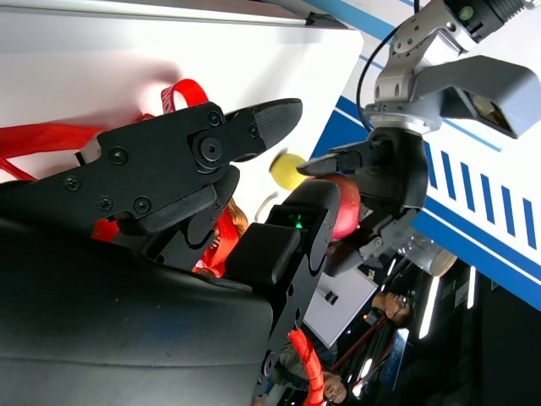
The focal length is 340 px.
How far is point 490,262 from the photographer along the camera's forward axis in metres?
1.099

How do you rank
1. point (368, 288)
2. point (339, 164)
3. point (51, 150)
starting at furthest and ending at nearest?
point (368, 288)
point (339, 164)
point (51, 150)

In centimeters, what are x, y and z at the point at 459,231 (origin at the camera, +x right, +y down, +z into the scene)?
(62.9, 8.7, 111.6)

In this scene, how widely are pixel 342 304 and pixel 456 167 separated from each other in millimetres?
874

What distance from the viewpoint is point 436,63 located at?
31.8 cm

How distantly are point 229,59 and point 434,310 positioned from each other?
5.058m

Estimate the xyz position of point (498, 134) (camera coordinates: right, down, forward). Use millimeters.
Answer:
(664, -208, 971)

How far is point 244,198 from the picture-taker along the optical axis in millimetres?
542

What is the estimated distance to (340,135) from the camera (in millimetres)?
1192

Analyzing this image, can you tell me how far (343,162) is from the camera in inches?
12.48

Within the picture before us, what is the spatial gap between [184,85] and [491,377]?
3.988 meters

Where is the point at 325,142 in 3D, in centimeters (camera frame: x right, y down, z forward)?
(19.2, -23.1, 122.8)

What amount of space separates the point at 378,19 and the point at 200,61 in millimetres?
953

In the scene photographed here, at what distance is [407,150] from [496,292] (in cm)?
441.0

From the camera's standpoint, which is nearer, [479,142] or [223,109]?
[223,109]

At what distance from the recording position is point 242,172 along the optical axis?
0.468 meters

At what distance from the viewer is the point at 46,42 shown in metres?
0.155

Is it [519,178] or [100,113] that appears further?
[519,178]

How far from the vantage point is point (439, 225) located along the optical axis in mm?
1138

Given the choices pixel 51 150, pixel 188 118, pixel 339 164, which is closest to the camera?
pixel 188 118

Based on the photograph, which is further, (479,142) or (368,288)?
(368,288)

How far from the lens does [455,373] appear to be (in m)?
3.534

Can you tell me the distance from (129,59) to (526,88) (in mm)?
261
